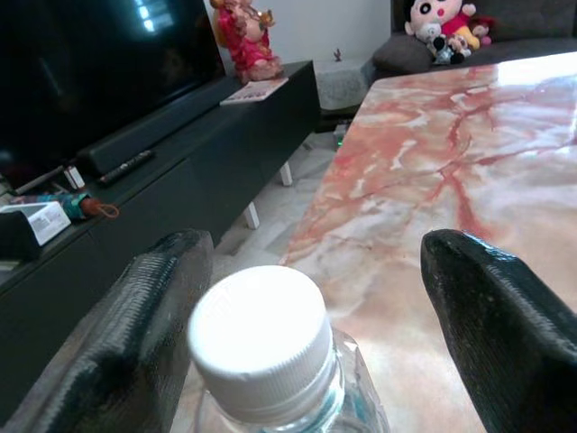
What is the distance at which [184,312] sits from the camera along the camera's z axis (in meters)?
0.08

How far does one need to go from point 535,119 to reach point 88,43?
0.96m

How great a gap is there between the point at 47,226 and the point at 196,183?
34.7cm

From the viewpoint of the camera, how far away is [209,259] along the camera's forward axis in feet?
0.32

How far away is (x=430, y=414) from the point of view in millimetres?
174

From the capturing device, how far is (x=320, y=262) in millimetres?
284

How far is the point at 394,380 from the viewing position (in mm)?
193

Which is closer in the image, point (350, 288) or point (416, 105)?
point (350, 288)

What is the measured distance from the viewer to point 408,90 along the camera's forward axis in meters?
0.59

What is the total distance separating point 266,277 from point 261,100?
1181 mm

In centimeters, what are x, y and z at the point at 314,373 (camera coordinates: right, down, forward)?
(0.4, 3.0, 6.9)

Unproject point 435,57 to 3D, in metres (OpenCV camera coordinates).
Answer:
(0.553, -0.606, 1.398)

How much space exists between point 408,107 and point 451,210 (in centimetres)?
27.3

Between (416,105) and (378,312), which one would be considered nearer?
(378,312)

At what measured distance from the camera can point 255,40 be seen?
1363 millimetres

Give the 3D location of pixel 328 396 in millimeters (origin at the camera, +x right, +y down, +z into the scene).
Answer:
(8, 37, 75)

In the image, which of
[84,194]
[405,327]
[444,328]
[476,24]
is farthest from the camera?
[476,24]

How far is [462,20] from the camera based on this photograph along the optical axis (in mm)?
1445

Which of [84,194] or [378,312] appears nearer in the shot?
[378,312]

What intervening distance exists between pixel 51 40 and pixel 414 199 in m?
0.90

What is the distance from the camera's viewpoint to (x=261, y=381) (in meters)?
0.06

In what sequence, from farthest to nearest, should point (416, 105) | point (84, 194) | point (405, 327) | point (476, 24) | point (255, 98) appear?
point (476, 24) → point (255, 98) → point (84, 194) → point (416, 105) → point (405, 327)

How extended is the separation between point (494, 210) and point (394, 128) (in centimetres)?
21.4
